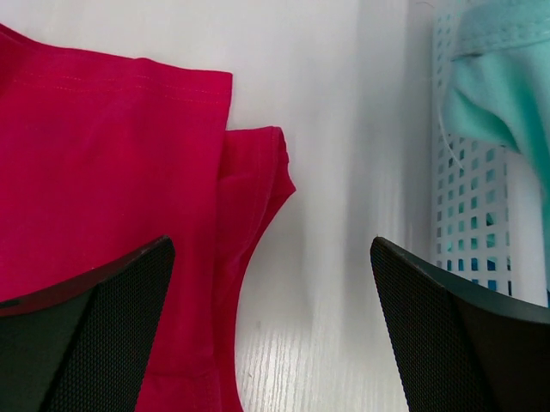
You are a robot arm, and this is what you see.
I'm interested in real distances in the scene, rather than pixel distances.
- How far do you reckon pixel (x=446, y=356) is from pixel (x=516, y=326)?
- 31 mm
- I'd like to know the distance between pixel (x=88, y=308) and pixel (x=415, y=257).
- 105 mm
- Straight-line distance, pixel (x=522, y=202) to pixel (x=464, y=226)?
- 56 mm
